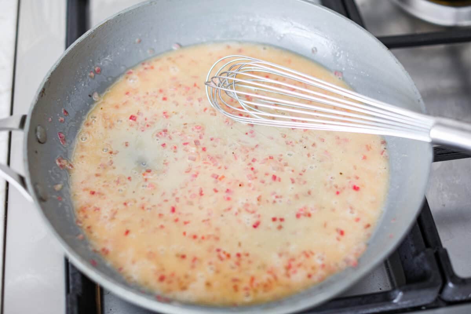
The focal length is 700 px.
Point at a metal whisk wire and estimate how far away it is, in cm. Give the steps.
Position in the image: (303, 102)
Endpoints: (207, 79), (429, 128)
Apparent size = √((429 - 207)² + (128 - 79)²) = 227 px
True size ≈ 15.0 cm
Depth = focal length × true size / apparent size = 700 × 15.0 / 227 = 46.3 cm
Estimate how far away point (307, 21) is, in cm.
50.1
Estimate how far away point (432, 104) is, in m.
0.507
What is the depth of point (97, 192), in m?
0.440
